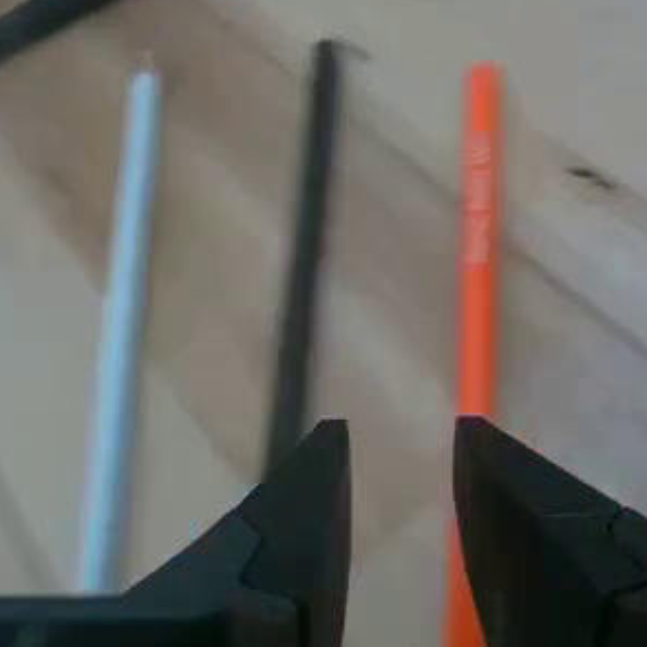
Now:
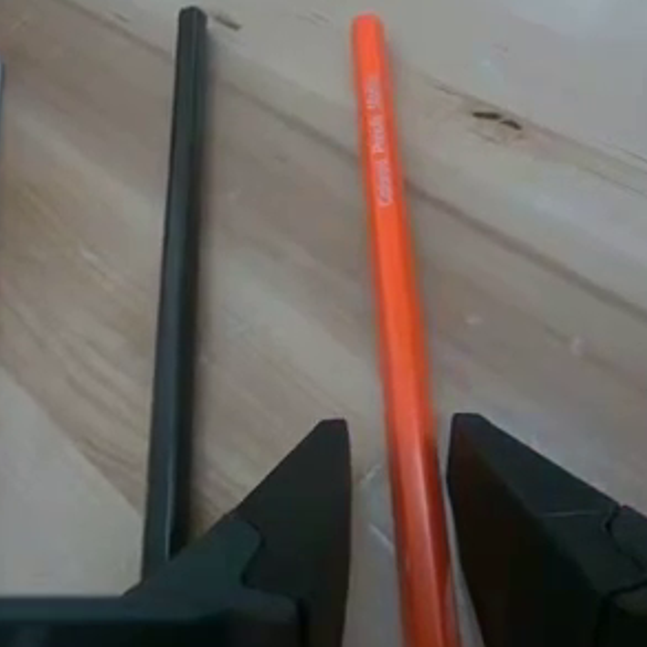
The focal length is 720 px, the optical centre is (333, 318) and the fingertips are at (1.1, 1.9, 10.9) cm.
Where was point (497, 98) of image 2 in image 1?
[594, 155]
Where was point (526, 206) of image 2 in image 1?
[603, 269]
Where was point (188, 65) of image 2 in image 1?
[316, 99]
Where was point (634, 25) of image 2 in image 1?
out of view
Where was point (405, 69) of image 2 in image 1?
[515, 119]
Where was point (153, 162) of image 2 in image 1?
[284, 189]
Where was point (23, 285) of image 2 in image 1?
[175, 295]
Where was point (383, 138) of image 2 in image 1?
[483, 193]
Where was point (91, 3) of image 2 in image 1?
[241, 21]
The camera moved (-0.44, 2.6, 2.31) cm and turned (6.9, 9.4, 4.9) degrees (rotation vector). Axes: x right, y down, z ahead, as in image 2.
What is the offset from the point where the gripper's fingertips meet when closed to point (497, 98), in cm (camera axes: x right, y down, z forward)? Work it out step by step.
Match in image 1: (594, 155)
Lens distortion: small
With the camera's turn undone = (594, 155) rotated by (-6.9, -9.4, -4.9) degrees = (453, 234)
Parallax in y = 234 − 98 = 136 px
Pixels from centre = 234 − 318 = -84 px
Depth = (focal length × move down − pixels from centre × move ahead) ÷ parallax = (720 × 2.6 − (-84) × 2.31) ÷ 136 = (1872 − (-194.04)) ÷ 136 = 2066.04 ÷ 136 = 15.2 cm
Right of the camera = (x − centre x) × depth ÷ focal length = (497 − 333) × 15.2 ÷ 720 = 3.5 cm
Down from the camera = (y − centre y) × depth ÷ focal length = (98 − 318) × 15.2 ÷ 720 = -4.6 cm
Offset = (right, down, depth) − fingertips = (3.5, -4.6, 15.2) − (1.1, 1.9, 10.9) = (2.4, -6.5, 4.3) cm
Between the fingers? no
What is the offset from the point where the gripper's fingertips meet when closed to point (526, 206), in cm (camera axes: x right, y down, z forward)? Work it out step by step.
Match in image 1: (603, 269)
Lens distortion: small
With the camera's turn undone = (603, 269) rotated by (-6.9, -9.4, -4.9) degrees = (473, 339)
Parallax in y = 339 − 206 = 133 px
Pixels from centre = 339 − 318 = 21 px
Depth = (focal length × move down − pixels from centre × move ahead) ÷ parallax = (720 × 2.6 − 21 × 2.31) ÷ 133 = (1872 − 48.51) ÷ 133 = 1823.49 ÷ 133 = 13.7 cm
Right of the camera = (x − centre x) × depth ÷ focal length = (526 − 333) × 13.7 ÷ 720 = 3.7 cm
Down from the camera = (y − centre y) × depth ÷ focal length = (206 − 318) × 13.7 ÷ 720 = -2.1 cm
Offset = (right, down, depth) − fingertips = (3.7, -2.1, 13.7) − (1.1, 1.9, 10.9) = (2.6, -4.0, 2.8) cm
Between the fingers? no
